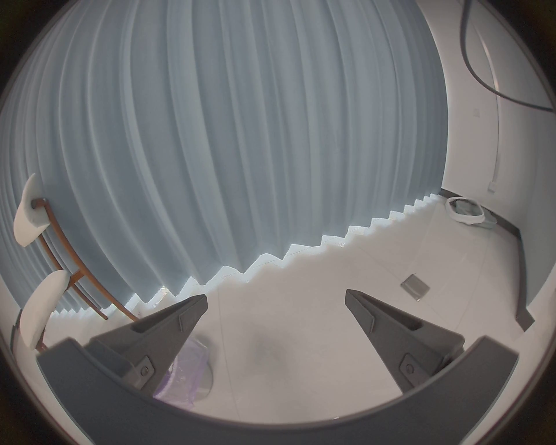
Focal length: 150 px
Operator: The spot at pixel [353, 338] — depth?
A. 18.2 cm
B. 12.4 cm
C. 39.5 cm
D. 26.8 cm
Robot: C.
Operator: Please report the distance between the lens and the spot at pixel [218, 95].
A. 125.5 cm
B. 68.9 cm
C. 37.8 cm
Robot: C.
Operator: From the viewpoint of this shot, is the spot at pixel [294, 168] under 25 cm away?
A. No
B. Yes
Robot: A.
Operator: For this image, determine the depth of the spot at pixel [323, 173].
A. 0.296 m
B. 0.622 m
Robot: B.
